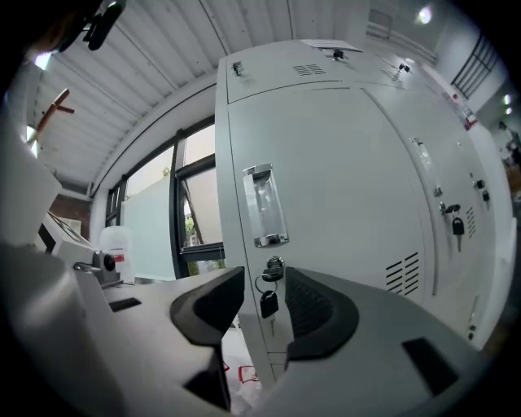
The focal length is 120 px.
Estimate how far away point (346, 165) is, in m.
0.139
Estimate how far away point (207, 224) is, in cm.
114.4
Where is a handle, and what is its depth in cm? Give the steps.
Pixel: (266, 205)
Edges: (254, 166), (272, 245)
Size in pixels = √((272 − 254)² + (245 − 166)²) = 81 px
Physical size ≈ 10.8 cm
Distance = focal length × physical size / size in pixels = 120 × 10.8 / 81 = 16.0 cm
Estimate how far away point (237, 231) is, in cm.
15.6
